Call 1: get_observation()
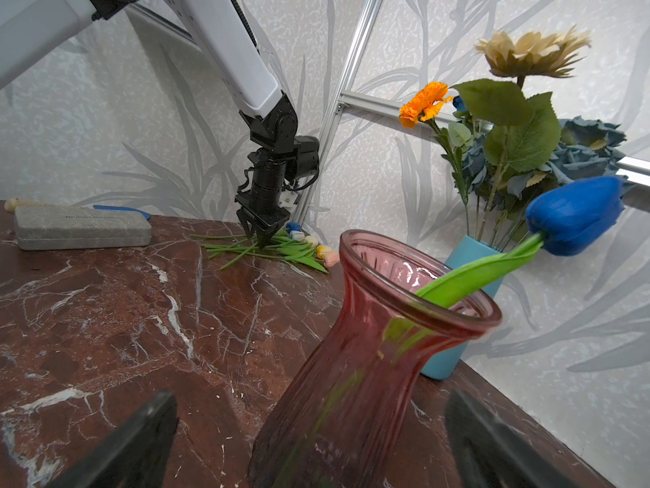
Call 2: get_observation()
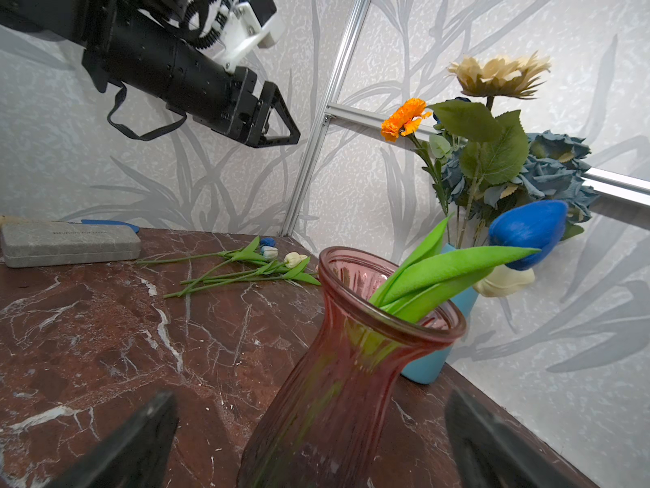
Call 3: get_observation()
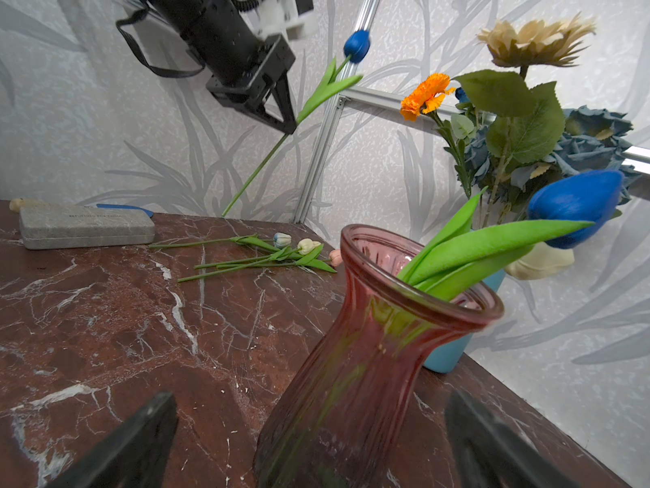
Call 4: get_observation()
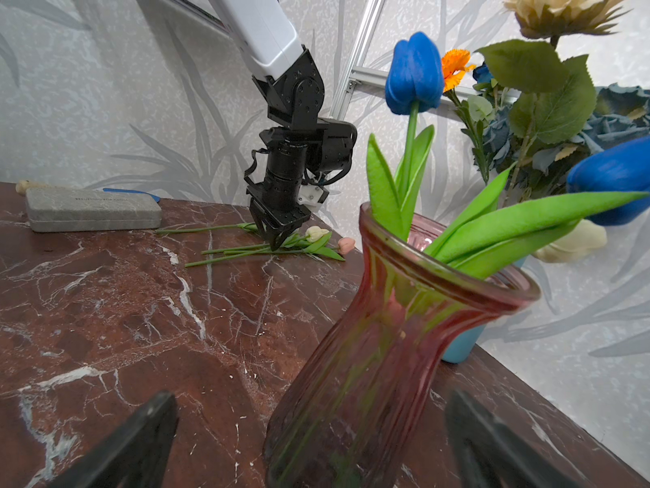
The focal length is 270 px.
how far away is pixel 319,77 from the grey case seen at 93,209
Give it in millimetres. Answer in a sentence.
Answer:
It comes to 363 mm.
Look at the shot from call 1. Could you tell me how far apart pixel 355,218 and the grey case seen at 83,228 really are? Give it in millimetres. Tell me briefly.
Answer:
Straight line: 615 mm.
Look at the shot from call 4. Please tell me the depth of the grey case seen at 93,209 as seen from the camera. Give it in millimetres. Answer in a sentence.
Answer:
The camera is 379 mm from the grey case seen at 93,209.
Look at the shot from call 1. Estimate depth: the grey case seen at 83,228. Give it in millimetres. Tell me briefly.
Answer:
Somewhere near 381 mm.
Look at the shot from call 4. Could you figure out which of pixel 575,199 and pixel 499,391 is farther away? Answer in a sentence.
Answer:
The more distant is pixel 499,391.
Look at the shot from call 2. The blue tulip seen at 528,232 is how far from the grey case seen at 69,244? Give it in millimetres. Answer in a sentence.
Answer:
My estimate is 540 mm.
